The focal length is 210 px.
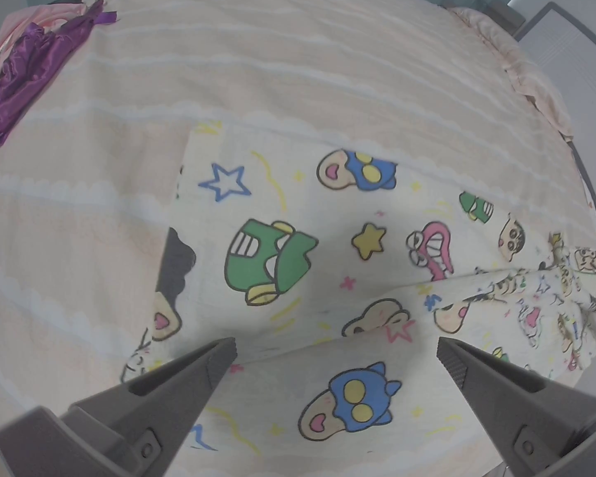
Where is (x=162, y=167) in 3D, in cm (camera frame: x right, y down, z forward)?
(-8.9, -4.5, 12.6)

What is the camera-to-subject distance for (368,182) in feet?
0.450

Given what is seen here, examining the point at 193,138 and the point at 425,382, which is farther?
the point at 193,138

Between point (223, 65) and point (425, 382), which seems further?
point (223, 65)

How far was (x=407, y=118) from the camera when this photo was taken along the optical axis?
0.176 meters

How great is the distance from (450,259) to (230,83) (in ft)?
0.740

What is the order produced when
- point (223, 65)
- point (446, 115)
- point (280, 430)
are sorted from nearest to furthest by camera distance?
point (280, 430) → point (223, 65) → point (446, 115)

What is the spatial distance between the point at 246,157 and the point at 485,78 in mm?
549

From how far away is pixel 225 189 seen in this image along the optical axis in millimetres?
125

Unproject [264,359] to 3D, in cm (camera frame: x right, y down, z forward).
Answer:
(-1.7, 5.7, 9.4)

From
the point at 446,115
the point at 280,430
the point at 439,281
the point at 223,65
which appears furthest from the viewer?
the point at 446,115

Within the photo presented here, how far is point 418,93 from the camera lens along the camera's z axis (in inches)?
7.71

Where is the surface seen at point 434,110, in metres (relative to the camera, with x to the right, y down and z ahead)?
(0.153, -0.152, 0.192)

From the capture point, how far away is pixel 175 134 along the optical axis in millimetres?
134

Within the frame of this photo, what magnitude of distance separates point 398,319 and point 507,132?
38.2 centimetres

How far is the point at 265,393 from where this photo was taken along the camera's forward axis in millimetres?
87

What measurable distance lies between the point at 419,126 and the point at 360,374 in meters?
0.220

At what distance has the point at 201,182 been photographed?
12.4 cm

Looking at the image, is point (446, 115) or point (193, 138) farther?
point (446, 115)

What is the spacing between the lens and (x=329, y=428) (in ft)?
0.282

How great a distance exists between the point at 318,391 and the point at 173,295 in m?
0.085

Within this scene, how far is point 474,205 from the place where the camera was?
153mm

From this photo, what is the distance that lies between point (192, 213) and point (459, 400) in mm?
207
